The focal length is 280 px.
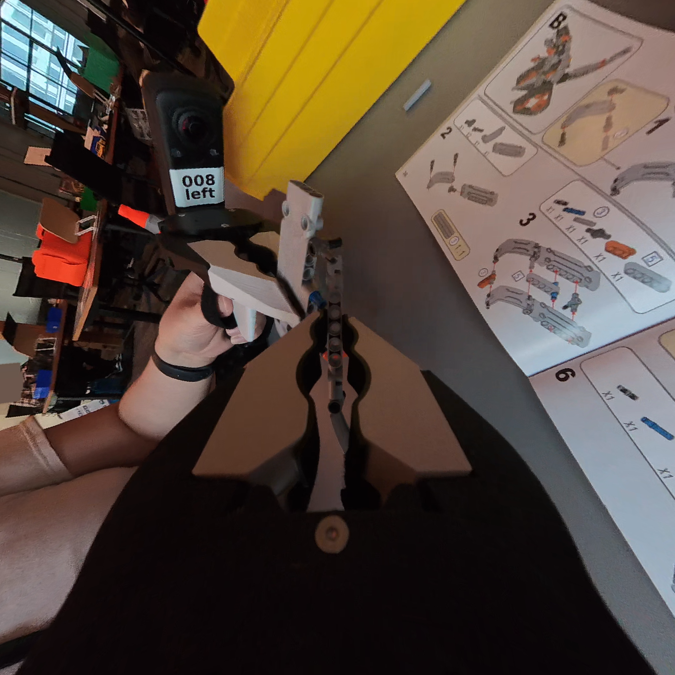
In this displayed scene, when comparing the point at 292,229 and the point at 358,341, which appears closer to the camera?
the point at 358,341

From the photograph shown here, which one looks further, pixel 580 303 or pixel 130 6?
pixel 130 6

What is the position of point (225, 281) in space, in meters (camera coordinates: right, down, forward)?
(-0.064, -0.032, 0.161)

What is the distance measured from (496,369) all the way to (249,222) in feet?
0.655

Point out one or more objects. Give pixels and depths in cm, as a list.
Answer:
- instruction booklet (548, 219): 14.0 cm
- small blue pin (316, 299): 13.6 cm
- pale beam assembly (299, 233): 12.7 cm
- yellow box (310, 73): 21.9 cm
- grey table (401, 292): 20.9 cm

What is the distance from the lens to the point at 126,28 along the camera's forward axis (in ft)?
5.783

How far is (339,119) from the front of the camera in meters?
0.260

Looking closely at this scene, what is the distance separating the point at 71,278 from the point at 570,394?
315.0 cm

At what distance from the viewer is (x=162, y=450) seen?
2.71 inches

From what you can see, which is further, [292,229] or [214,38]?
[214,38]

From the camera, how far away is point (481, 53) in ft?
0.628

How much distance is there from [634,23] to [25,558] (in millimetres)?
551

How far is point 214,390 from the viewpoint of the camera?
87 mm

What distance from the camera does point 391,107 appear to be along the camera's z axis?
242mm

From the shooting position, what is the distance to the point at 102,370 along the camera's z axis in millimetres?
3698

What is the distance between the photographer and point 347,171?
270 mm

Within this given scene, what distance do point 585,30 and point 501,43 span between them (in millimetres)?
49

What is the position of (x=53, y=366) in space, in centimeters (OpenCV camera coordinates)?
(-285.2, 28.8, 284.8)
